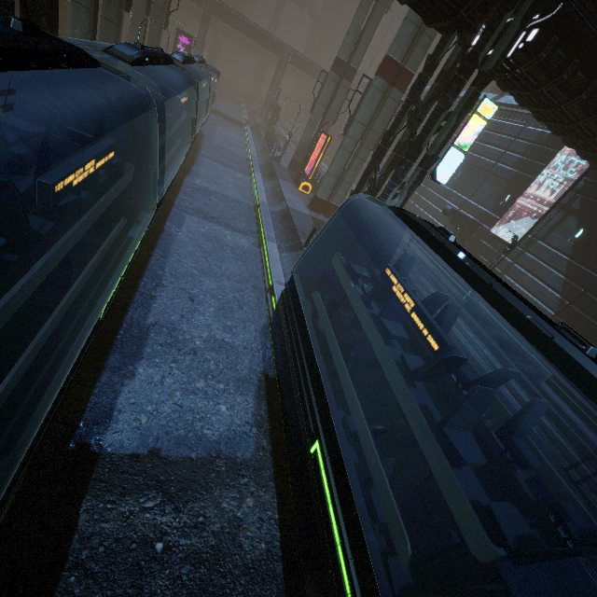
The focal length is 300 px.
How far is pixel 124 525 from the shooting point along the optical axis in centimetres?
532

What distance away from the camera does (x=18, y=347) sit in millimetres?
4039

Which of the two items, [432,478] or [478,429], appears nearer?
[478,429]

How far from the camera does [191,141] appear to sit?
16391mm

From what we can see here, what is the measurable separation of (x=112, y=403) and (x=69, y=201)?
4754 mm

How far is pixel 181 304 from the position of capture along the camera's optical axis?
10273mm

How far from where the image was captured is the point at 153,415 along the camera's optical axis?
7.01 meters

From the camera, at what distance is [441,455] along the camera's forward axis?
11.2 ft

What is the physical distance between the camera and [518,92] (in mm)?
12109

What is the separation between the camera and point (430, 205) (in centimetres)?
2919

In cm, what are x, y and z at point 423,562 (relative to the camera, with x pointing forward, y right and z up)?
(404, 170, -357)

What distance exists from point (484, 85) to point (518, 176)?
1469 centimetres

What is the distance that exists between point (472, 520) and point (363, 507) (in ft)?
4.96

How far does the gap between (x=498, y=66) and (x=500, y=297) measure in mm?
11161

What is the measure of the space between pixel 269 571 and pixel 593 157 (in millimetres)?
21144

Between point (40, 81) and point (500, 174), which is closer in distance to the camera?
point (40, 81)

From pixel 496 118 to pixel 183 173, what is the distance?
2610 cm

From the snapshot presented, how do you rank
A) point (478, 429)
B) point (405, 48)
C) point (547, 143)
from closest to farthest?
point (478, 429), point (405, 48), point (547, 143)

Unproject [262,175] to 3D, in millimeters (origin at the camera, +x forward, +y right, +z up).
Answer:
(28078, -3378, 11538)

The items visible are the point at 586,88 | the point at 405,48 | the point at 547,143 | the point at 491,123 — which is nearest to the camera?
the point at 586,88

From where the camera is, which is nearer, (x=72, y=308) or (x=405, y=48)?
(x=72, y=308)

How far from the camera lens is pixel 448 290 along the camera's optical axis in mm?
22953

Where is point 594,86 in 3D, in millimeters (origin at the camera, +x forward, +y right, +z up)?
(10914, 10829, 7759)
